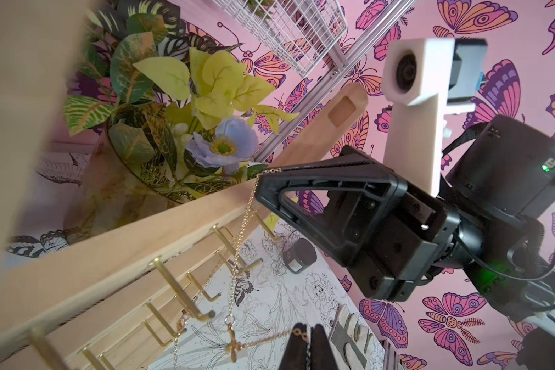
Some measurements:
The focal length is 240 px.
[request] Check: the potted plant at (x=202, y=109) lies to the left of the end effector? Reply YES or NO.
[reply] YES
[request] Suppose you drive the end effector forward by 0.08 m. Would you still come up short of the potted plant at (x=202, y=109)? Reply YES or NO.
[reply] YES
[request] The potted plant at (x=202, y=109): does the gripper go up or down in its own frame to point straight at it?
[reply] up
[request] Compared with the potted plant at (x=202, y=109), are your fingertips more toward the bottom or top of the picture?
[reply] bottom
